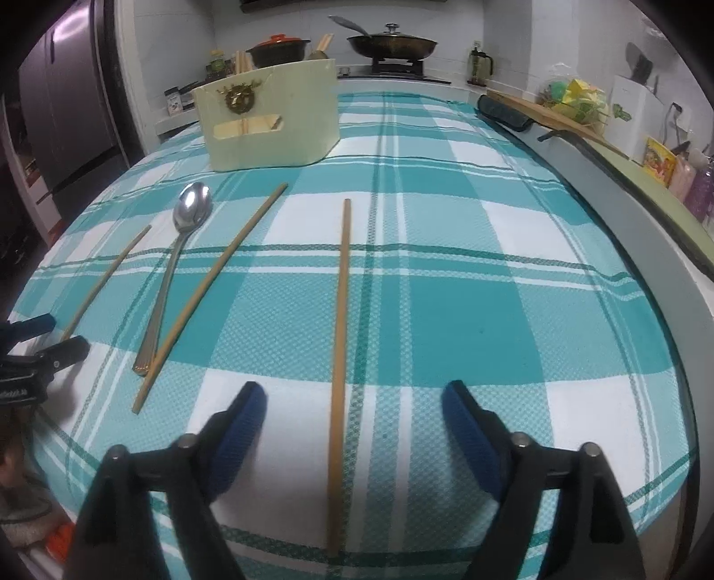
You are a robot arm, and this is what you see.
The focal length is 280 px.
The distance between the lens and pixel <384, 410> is 4.4 inches.
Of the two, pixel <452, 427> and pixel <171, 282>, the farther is pixel <171, 282>.
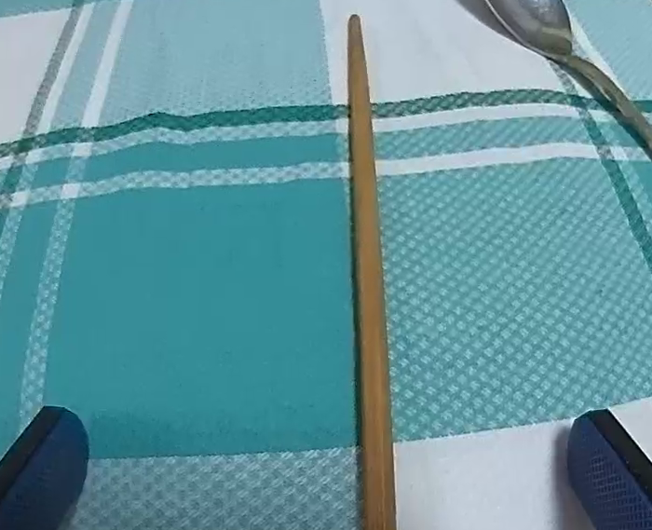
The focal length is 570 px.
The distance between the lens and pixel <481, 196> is 5.6 inches.
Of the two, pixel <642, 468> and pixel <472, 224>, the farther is pixel <472, 224>.
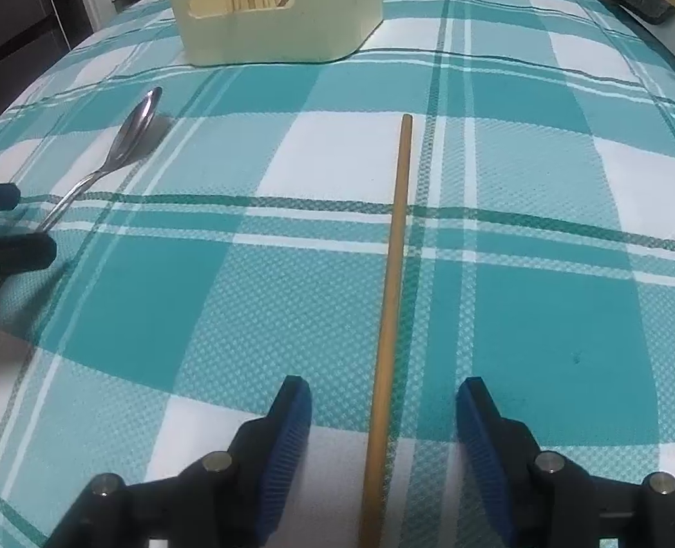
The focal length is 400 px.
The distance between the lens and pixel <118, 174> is 8.4 inches.
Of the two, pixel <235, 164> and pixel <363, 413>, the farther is pixel <235, 164>.
